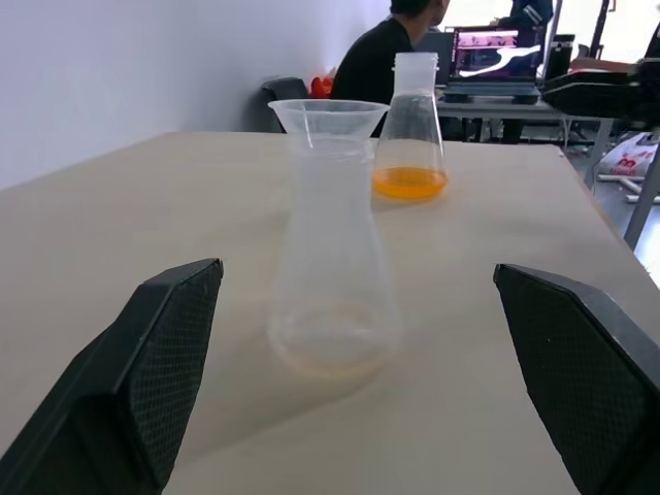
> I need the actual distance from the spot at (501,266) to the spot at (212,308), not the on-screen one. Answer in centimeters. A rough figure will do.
7
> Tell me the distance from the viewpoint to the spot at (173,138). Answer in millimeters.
834
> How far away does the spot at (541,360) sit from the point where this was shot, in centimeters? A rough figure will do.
8
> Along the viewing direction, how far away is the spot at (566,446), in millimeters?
73
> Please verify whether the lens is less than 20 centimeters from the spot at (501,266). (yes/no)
Yes
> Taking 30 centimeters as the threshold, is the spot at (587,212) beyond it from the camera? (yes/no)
Yes
